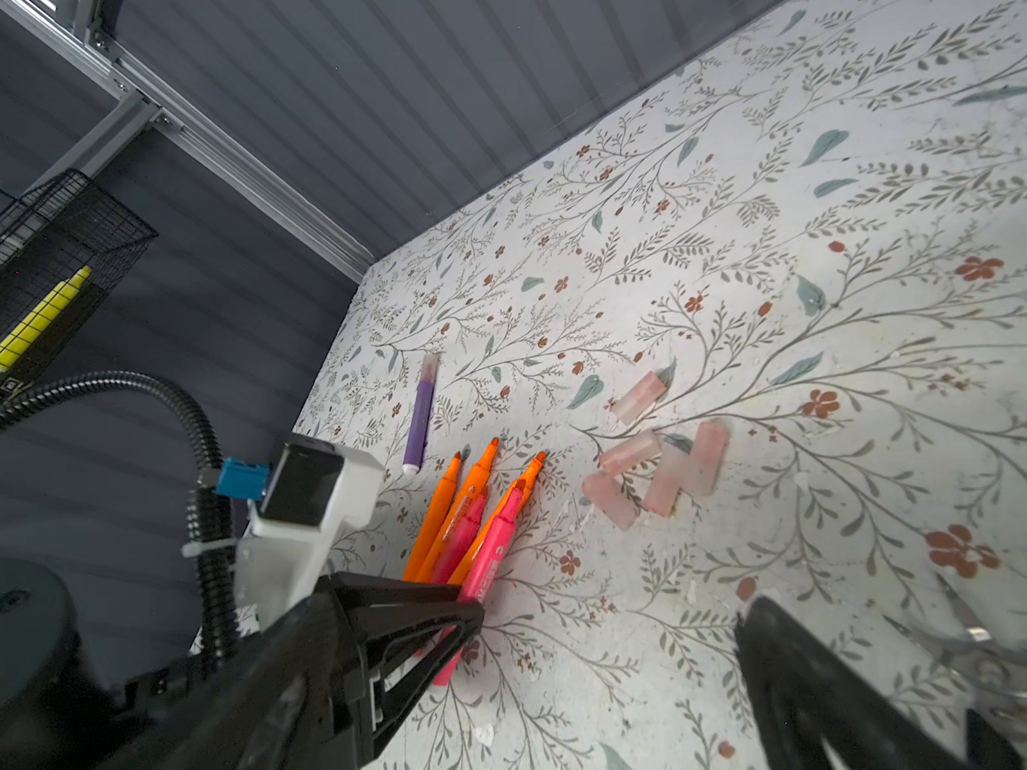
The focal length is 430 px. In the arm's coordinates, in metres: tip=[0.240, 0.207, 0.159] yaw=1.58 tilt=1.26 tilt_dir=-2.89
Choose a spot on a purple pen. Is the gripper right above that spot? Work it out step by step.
Purple pen: at (416, 439)
Where the gripper would land: (752, 700)
Offset right in the picture ≈ -0.249 m
Offset up in the picture ≈ 0.208 m
Picture right, in the arm's axes = (cos(yaw), sin(yaw)) = (cos(1.58), sin(1.58)) = (-0.009, 1.000)
Picture up, in the arm's axes = (-sin(yaw), cos(yaw)) = (-1.000, -0.009)
Move = offset right · picture right + offset up · picture up = -0.249 · (-0.009, 1.000) + 0.208 · (-1.000, -0.009) = (-0.206, -0.251) m
Goal = tip + move = (0.240, 0.207) + (-0.206, -0.251) = (0.034, -0.044) m
Length of the move = √((-0.206)² + (-0.251)²) = 0.325 m
Lined up (within 0.02 m)? 0.325 ≥ 0.02, so no
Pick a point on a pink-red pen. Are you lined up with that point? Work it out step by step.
Pink-red pen: at (476, 586)
Where the gripper would land: (752, 700)
Offset right in the picture ≈ -0.135 m
Offset up in the picture ≈ 0.058 m
Picture right, in the arm's axes = (cos(yaw), sin(yaw)) = (cos(1.58), sin(1.58)) = (-0.009, 1.000)
Picture up, in the arm's axes = (-sin(yaw), cos(yaw)) = (-1.000, -0.009)
Move = offset right · picture right + offset up · picture up = -0.135 · (-0.009, 1.000) + 0.058 · (-1.000, -0.009) = (-0.057, -0.136) m
Goal = tip + move = (0.240, 0.207) + (-0.057, -0.136) = (0.183, 0.071) m
Length of the move = √((-0.057)² + (-0.136)²) = 0.147 m
Lined up (within 0.02 m)? 0.147 ≥ 0.02, so no
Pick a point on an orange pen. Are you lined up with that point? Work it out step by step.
Orange pen: at (446, 487)
Where the gripper would land: (752, 700)
Offset right in the picture ≈ -0.197 m
Offset up in the picture ≈ 0.145 m
Picture right, in the arm's axes = (cos(yaw), sin(yaw)) = (cos(1.58), sin(1.58)) = (-0.009, 1.000)
Picture up, in the arm's axes = (-sin(yaw), cos(yaw)) = (-1.000, -0.009)
Move = offset right · picture right + offset up · picture up = -0.197 · (-0.009, 1.000) + 0.145 · (-1.000, -0.009) = (-0.143, -0.198) m
Goal = tip + move = (0.240, 0.207) + (-0.143, -0.198) = (0.097, 0.009) m
Length of the move = √((-0.143)² + (-0.198)²) = 0.244 m
Lined up (within 0.02 m)? 0.244 ≥ 0.02, so no
